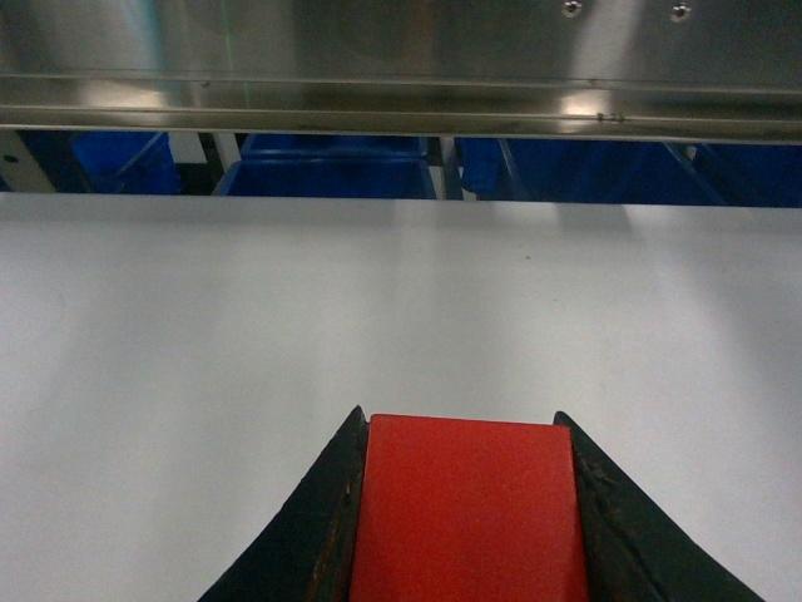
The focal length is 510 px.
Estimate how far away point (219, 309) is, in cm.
34.6
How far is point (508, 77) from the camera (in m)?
0.295
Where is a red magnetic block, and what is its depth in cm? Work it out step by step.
Pixel: (469, 513)
Endpoints: (361, 508), (577, 508)
Size in pixels = 577 − 361 = 216 px
True size ≈ 3.3 cm
Depth = focal length × true size / size in pixels = 510 × 3.3 / 216 = 7.8 cm
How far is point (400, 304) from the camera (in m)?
0.353
